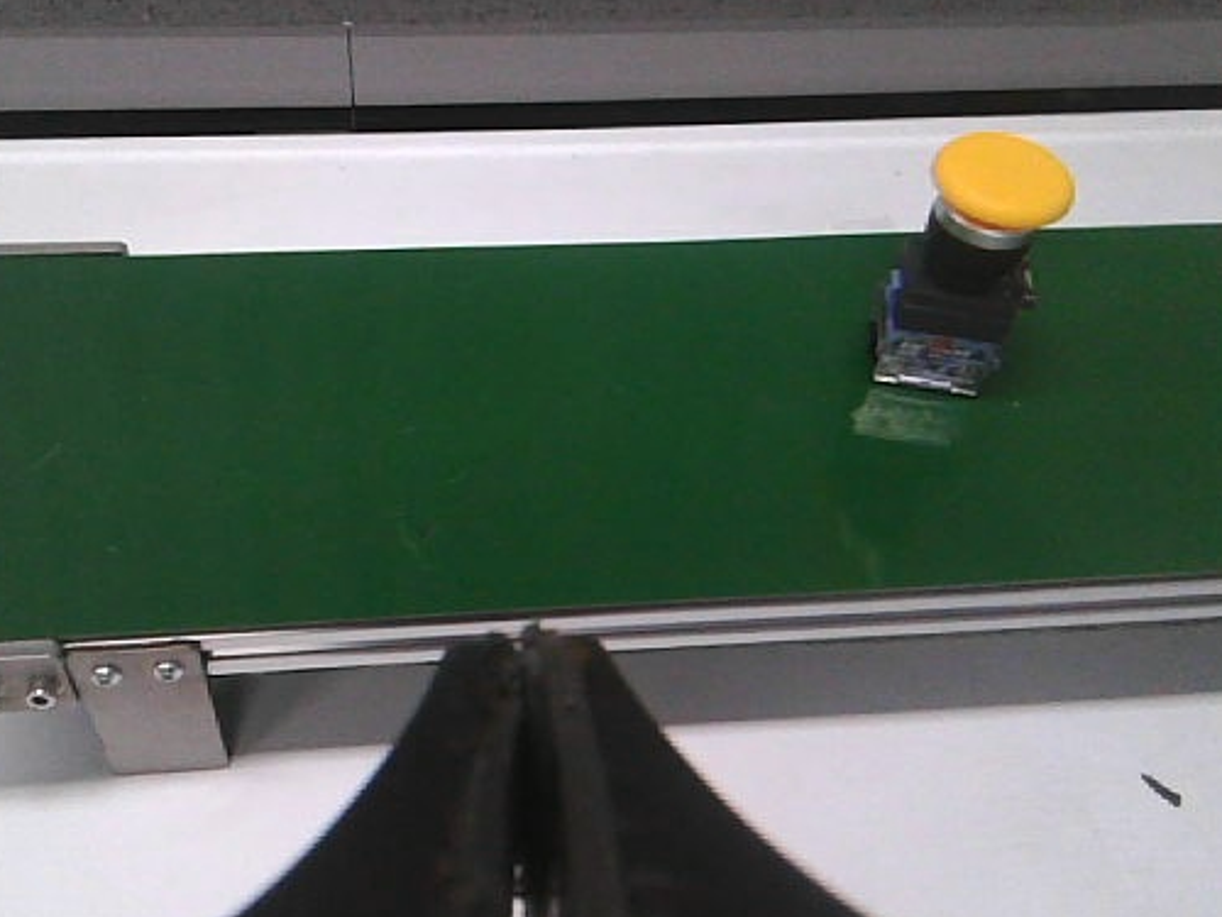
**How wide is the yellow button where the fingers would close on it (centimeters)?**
4

